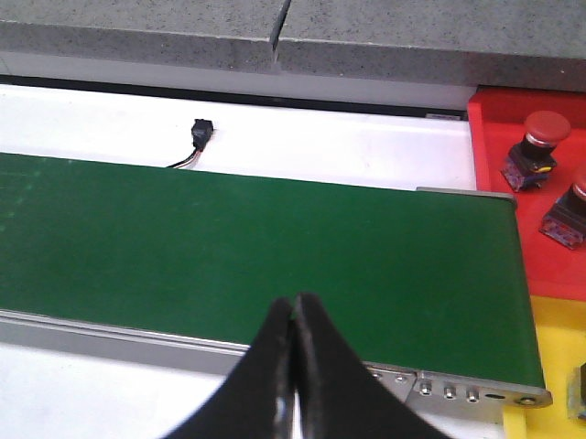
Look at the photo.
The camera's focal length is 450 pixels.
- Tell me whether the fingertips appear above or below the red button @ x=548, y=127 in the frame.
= below
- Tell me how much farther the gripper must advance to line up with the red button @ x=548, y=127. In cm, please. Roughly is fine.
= 30
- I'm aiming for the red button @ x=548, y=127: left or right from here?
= right
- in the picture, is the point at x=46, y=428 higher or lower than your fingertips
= lower
